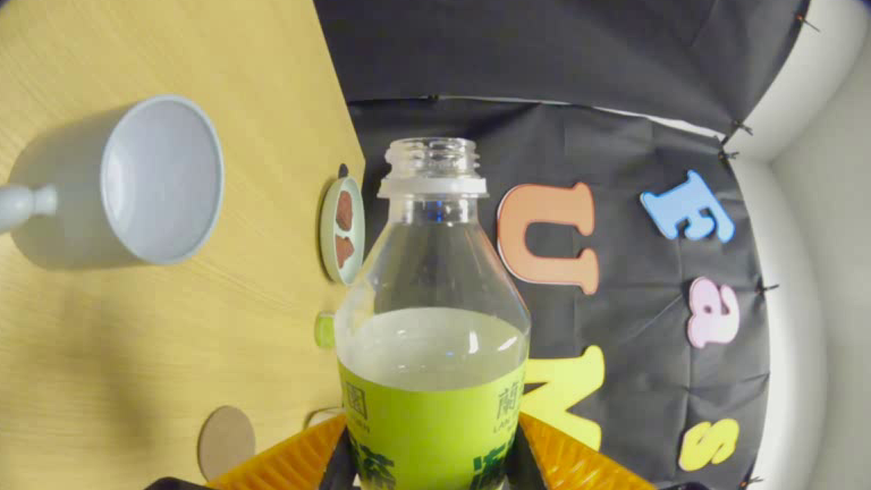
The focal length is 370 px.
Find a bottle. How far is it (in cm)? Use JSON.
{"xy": [430, 324], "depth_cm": 9.2}
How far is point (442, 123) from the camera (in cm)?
95.3
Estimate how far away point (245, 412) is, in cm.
32.8
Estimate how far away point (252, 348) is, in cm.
36.5
